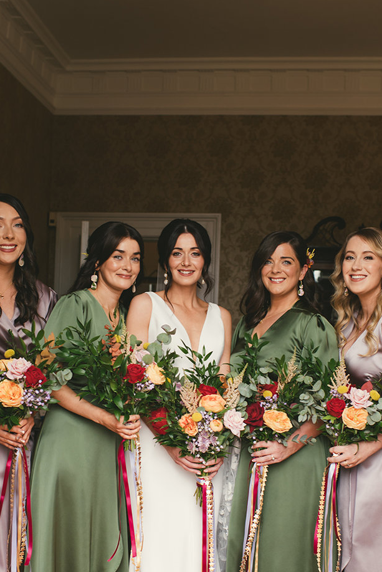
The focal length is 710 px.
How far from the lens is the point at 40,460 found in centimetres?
271

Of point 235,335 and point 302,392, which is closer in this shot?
point 302,392

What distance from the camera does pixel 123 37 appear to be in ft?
20.6

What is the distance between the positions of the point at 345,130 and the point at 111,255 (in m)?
4.36

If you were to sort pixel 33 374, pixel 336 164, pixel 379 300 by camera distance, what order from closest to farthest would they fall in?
pixel 33 374 → pixel 379 300 → pixel 336 164

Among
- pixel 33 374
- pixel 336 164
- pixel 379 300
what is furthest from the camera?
pixel 336 164

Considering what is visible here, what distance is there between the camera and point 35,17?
5845 mm

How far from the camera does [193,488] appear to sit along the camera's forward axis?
9.30 feet

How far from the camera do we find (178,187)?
6.81 m

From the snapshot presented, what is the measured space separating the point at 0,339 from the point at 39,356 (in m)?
0.20

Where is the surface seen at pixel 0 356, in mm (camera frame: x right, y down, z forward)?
(-734, 271, 2719)

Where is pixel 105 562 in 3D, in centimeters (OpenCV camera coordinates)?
(-34, 108, 275)

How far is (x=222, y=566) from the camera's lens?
9.95 ft

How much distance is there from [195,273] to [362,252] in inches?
28.1

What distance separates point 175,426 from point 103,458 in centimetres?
35

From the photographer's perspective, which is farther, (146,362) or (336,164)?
(336,164)

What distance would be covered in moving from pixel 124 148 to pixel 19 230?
427 cm

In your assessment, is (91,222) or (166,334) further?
(91,222)

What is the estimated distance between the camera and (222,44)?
636 centimetres

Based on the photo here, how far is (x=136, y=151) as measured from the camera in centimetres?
690

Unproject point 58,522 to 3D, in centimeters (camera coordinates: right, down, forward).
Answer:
(-51, 91, 268)

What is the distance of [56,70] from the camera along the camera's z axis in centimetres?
688

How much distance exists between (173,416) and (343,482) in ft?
2.60
